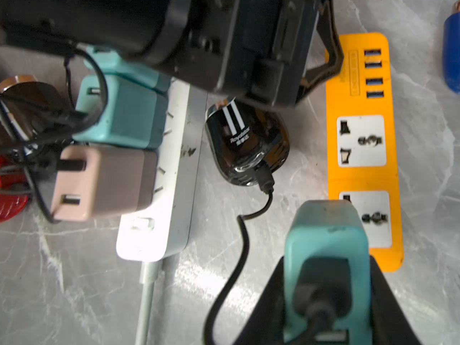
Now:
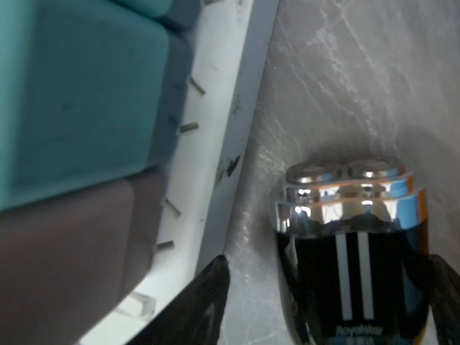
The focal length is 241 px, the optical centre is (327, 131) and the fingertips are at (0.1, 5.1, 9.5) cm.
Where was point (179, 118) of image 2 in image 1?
[163, 129]
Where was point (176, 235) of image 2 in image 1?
[163, 183]
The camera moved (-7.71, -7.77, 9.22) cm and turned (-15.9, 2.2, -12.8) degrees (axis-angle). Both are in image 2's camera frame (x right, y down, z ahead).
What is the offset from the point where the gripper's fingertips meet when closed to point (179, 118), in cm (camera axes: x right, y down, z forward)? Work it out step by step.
In image 1: (163, 129)
Lens distortion: small
With the camera's turn undone = (163, 129) rotated by (15.9, -2.2, 12.8) degrees = (151, 18)
Disparity in y = 18 - 118 = -100 px
Pixels from centre = 18 - 131 = -113 px
Depth = (focal length × move down - pixels from centre × move ahead) / disparity = (241 × (-7.77) - (-113) × 9.22) / (-100) = (-1872.57 - (-1041.86)) / (-100) = -830.71 / (-100) = 8.3 cm
Right of the camera = (x - centre x) × depth / focal length = (179 - 327) × 8.3 / 241 = -5.1 cm
Down from the camera = (y - centre y) × depth / focal length = (118 - 131) × 8.3 / 241 = -0.4 cm
Offset = (right, down, depth) - fingertips = (-5.1, -0.4, 8.3) - (0.1, 5.1, 9.5) = (-5.2, -5.5, -1.2) cm
Is that point where the fingertips would close? no
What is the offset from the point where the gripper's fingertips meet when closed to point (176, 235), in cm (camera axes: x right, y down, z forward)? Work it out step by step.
In image 1: (163, 183)
Lens distortion: small
With the camera's turn undone = (163, 183) rotated by (15.9, -2.2, 12.8) degrees = (149, 77)
Disparity in y = 77 - 235 = -158 px
Pixels from centre = 77 - 131 = -54 px
Depth = (focal length × move down - pixels from centre × move ahead) / disparity = (241 × (-7.77) - (-54) × 9.22) / (-158) = (-1872.57 - (-497.88)) / (-158) = -1374.69 / (-158) = 8.7 cm
Right of the camera ≈ -5.4 cm
Down from the camera ≈ 3.5 cm
Offset = (right, down, depth) - fingertips = (-5.4, 3.5, 8.7) - (0.1, 5.1, 9.5) = (-5.5, -1.6, -0.8) cm
Is that point where the fingertips would close? no
